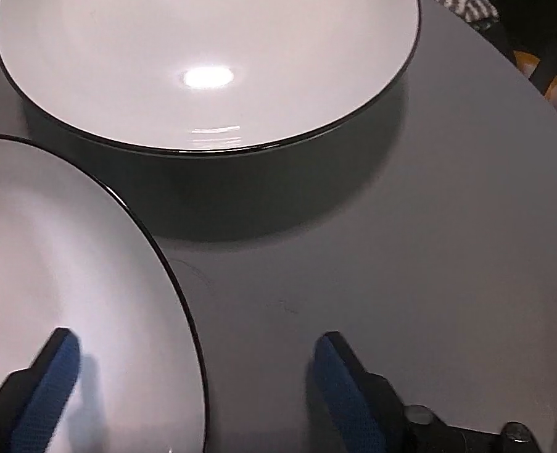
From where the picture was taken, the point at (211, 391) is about 5.0 inches away.
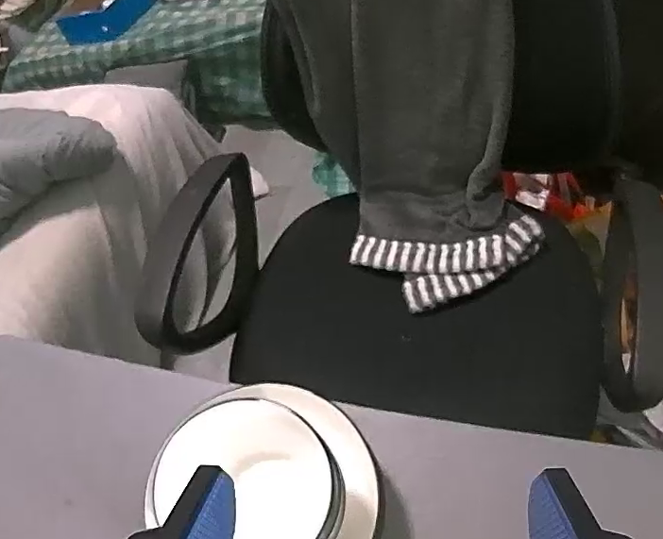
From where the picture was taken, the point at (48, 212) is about 39.8 inches away.
